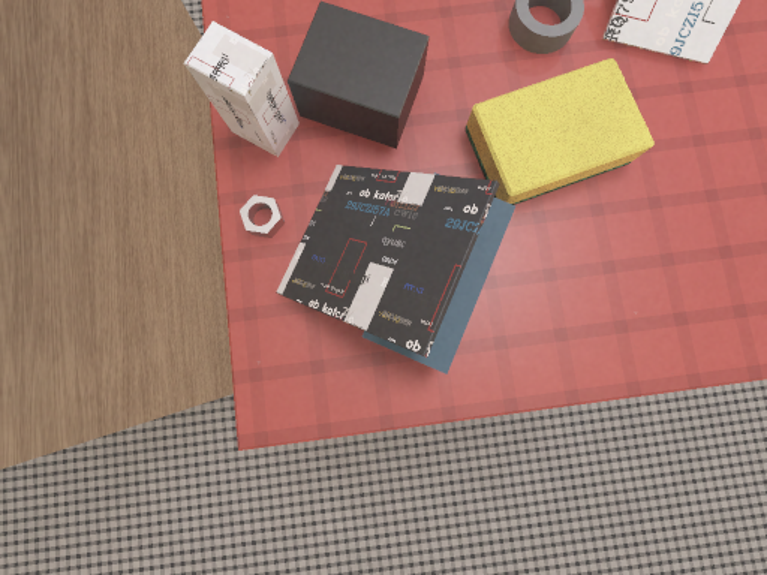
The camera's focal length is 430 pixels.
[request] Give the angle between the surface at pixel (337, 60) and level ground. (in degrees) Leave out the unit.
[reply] 0
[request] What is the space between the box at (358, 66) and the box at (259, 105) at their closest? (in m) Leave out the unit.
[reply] 0.005
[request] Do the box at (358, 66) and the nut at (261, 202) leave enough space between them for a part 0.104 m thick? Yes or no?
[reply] no
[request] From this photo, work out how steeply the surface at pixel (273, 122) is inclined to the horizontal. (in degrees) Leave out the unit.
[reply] 90
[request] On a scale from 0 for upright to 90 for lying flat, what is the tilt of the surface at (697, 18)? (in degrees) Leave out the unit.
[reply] 54
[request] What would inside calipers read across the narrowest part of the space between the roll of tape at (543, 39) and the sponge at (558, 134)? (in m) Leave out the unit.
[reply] 0.034
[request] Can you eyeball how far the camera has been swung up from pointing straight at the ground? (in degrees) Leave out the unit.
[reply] 8
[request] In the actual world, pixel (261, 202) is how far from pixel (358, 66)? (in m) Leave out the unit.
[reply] 0.112
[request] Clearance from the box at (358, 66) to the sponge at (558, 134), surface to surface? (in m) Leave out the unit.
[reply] 0.043
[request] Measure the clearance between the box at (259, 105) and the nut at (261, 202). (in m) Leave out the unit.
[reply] 0.035
